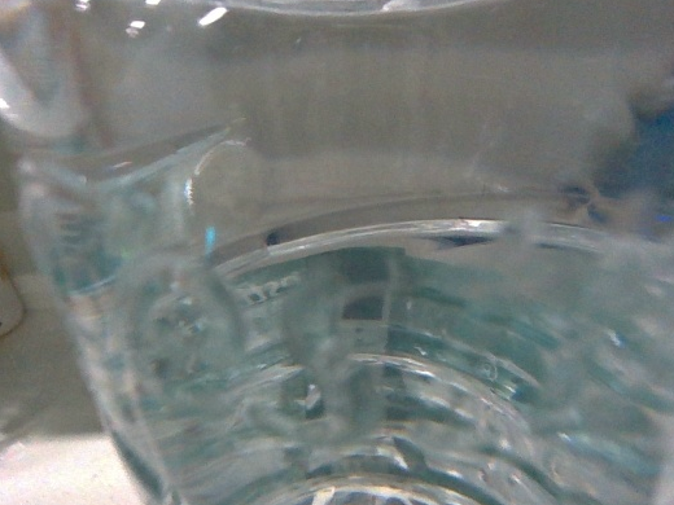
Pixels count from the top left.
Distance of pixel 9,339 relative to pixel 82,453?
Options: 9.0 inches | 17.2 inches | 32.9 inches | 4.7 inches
9.0 inches
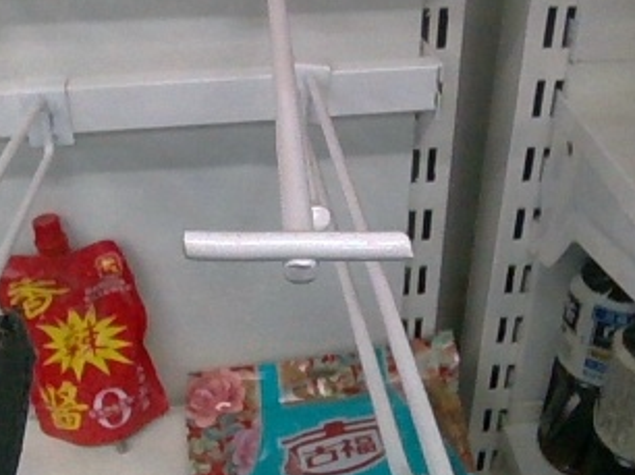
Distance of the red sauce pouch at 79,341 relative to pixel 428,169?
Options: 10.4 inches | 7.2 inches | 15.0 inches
10.4 inches
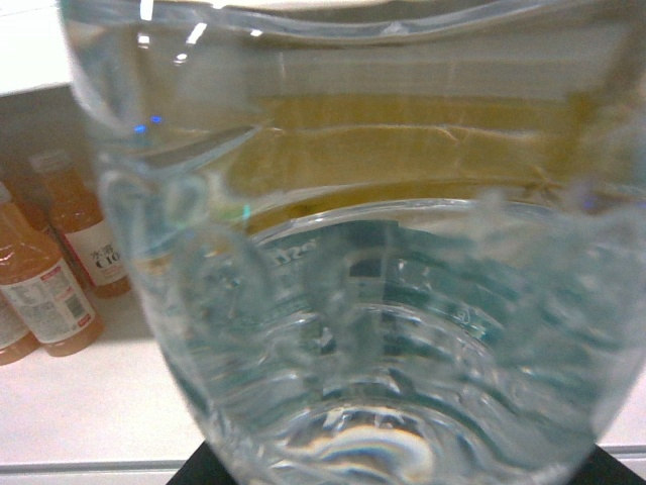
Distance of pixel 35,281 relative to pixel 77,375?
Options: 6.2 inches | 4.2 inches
4.2 inches
